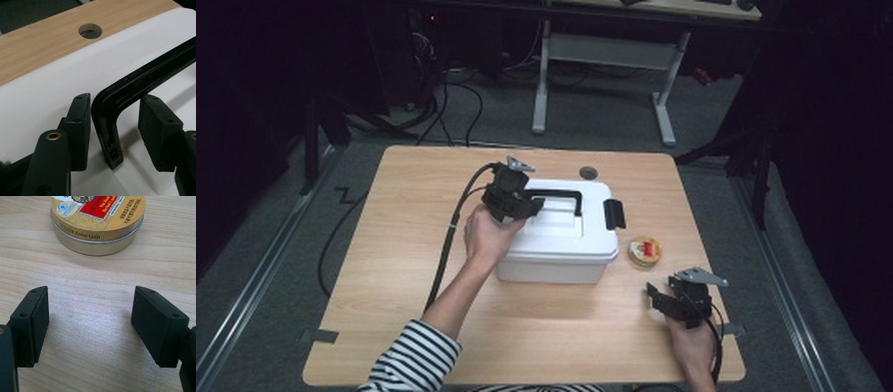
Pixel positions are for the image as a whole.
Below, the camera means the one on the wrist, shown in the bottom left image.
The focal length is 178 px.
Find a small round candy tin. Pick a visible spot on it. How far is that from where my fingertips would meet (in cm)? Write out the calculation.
Where the fingertips would meet: at (90, 304), depth ≈ 11.2 cm
Small round candy tin: at (97, 224), depth ≈ 11.7 cm
Ahead = object depth - fingertip depth = 11.7 - 11.2 = 0.5 cm
Right of the fingertips ≈ 0.5 cm
Down from the fingertips ≈ -5.2 cm
Straight-line distance = sqrt(ahead^2 + right^2 + down^2) = sqrt(0.5^2 + 0.5^2 + (-5.2)^2) = 5.2 cm
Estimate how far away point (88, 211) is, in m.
0.122
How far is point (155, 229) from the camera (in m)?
0.147
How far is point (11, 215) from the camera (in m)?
0.159
